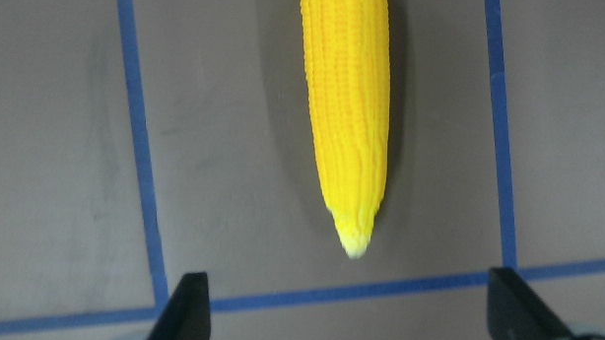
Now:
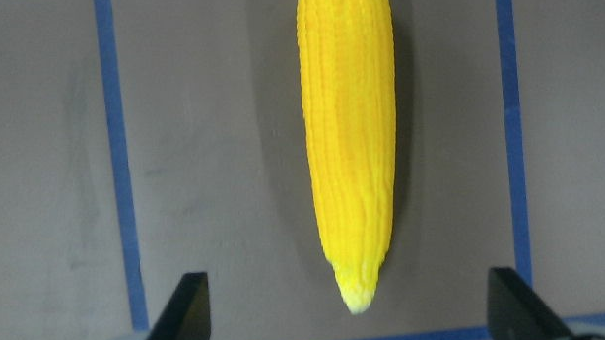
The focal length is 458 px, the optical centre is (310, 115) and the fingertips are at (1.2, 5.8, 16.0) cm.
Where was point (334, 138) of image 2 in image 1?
[334, 95]
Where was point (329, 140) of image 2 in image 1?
[329, 97]
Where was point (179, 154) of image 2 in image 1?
[193, 115]
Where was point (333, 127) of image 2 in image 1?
[333, 85]
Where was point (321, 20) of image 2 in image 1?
out of view
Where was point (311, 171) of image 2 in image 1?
[313, 127]
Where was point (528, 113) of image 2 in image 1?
[512, 79]
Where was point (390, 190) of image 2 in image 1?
[384, 143]
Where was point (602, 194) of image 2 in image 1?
[580, 153]
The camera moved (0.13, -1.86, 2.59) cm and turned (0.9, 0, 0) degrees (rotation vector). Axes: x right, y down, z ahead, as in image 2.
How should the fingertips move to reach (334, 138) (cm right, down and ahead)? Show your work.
In image 1: (334, 95)
Lens distortion: small
With the camera's turn undone = (334, 95) rotated by (-0.9, 0, 0) degrees = (334, 102)
Disparity in y = 102 − 138 = -36 px
Pixels from centre = 102 − 115 = -13 px
Depth = (focal length × move down − pixels from centre × move ahead) / disparity = (458 × (-1.86) − (-13) × 2.59) / (-36) = (-851.88 − (-33.67)) / (-36) = -818.21 / (-36) = 22.7 cm
Right of the camera = (x − centre x) × depth / focal length = (334 − 310) × 22.7 / 458 = 1.2 cm
Down from the camera = (y − centre y) × depth / focal length = (138 − 115) × 22.7 / 458 = 1.1 cm
From the fingertips = (right, down, depth) − fingertips = (1.2, 1.1, 22.7) − (1.2, 5.8, 16.0) = (0.0, -4.7, 6.7) cm
Between the fingers? no
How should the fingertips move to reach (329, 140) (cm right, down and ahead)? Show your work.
In image 1: (329, 97)
Lens distortion: small
With the camera's turn undone = (329, 97) rotated by (-0.9, 0, 0) degrees = (329, 104)
Disparity in y = 104 − 140 = -36 px
Pixels from centre = 104 − 115 = -11 px
Depth = (focal length × move down − pixels from centre × move ahead) / disparity = (458 × (-1.86) − (-11) × 2.59) / (-36) = (-851.88 − (-28.49)) / (-36) = -823.39 / (-36) = 22.9 cm
Right of the camera = (x − centre x) × depth / focal length = (329 − 310) × 22.9 / 458 = 0.9 cm
Down from the camera = (y − centre y) × depth / focal length = (140 − 115) × 22.9 / 458 = 1.2 cm
From the fingertips = (right, down, depth) − fingertips = (0.9, 1.2, 22.9) − (1.2, 5.8, 16.0) = (-0.3, -4.6, 6.9) cm
Between the fingers? no
